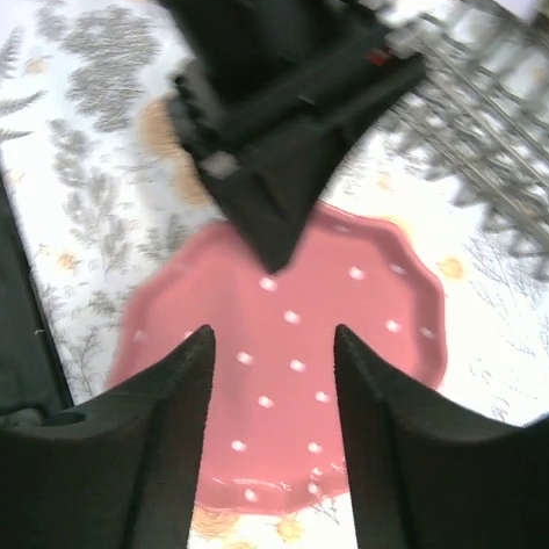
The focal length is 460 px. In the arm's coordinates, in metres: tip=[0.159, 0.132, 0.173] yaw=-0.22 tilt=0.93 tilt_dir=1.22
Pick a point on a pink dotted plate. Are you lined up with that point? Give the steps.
Pink dotted plate: at (273, 455)
Where the gripper would land if it went straight down: (244, 319)
Error right in the image ≈ 0.021 m
Error up in the image ≈ -0.086 m
Image right, in the arm's axes = (cos(yaw), sin(yaw)) = (cos(-0.22), sin(-0.22)) = (0.976, -0.218)
Image up, in the arm's axes = (-sin(yaw), cos(yaw)) = (0.218, 0.976)
Move = error right * image right + error up * image up = 0.021 * (0.976, -0.218) + (-0.086) * (0.218, 0.976) = (0.002, -0.089) m
Target = tip + move = (0.159, 0.132) + (0.002, -0.089) = (0.161, 0.043) m
Distance to move = sqrt(0.002^2 + (-0.089)^2) = 0.089 m
Lined up (within 0.02 m)? 0.089 >= 0.02, so no
